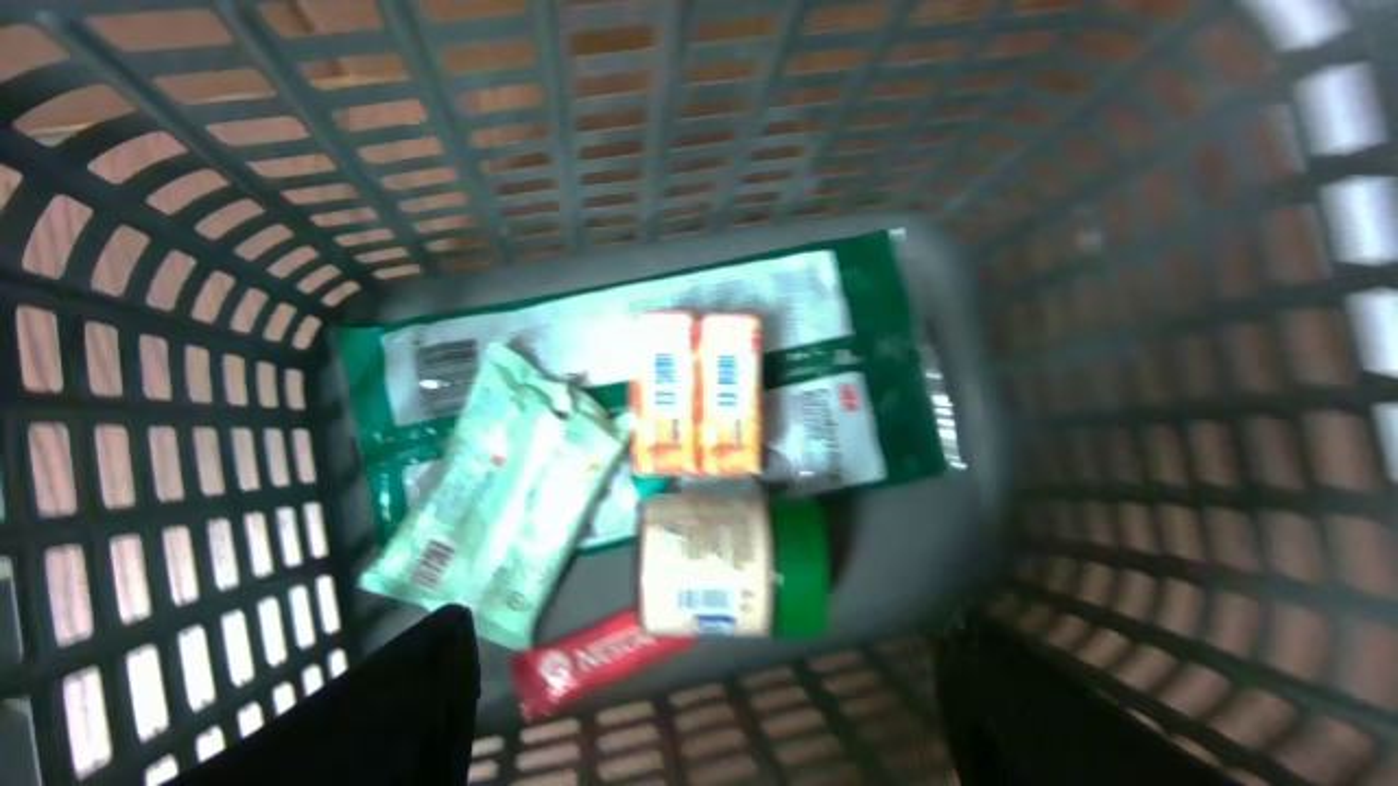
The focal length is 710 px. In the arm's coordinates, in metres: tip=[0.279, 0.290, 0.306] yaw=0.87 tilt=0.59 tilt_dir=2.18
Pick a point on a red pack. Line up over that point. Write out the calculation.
Red pack: pixel (608, 651)
Going straight down, the gripper lands at: (610, 516)
Gap right in the picture: about 0.001 m
Gap up in the picture: about -0.067 m
Picture right, in the arm's axes = (cos(yaw), sin(yaw)) = (cos(0.87), sin(0.87)) = (0.645, 0.764)
Picture up, in the arm's axes = (-sin(yaw), cos(yaw)) = (-0.764, 0.645)
Move = gap right * picture right + gap up * picture up = 0.001 * (0.645, 0.764) + (-0.067) * (-0.764, 0.645) = (0.052, -0.042) m
Goal = tip + move = (0.279, 0.290) + (0.052, -0.042) = (0.331, 0.248) m
Length of the move = sqrt(0.052^2 + (-0.042)^2) = 0.067 m
Already lined up (within 0.02 m)? 0.067 >= 0.02, so no
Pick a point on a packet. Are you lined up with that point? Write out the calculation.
Packet: pixel (477, 549)
Going straight down, the gripper lands at: (610, 516)
Gap right in the picture: about -0.063 m
Gap up in the picture: about -0.015 m
Picture right, in the arm's axes = (cos(yaw), sin(yaw)) = (cos(0.87), sin(0.87)) = (0.645, 0.764)
Picture up, in the arm's axes = (-sin(yaw), cos(yaw)) = (-0.764, 0.645)
Move = gap right * picture right + gap up * picture up = -0.063 * (0.645, 0.764) + (-0.015) * (-0.764, 0.645) = (-0.029, -0.058) m
Goal = tip + move = (0.279, 0.290) + (-0.029, -0.058) = (0.250, 0.232) m
Length of the move = sqrt((-0.029)^2 + (-0.058)^2) = 0.065 m
Lined up (within 0.02 m)? 0.065 >= 0.02, so no
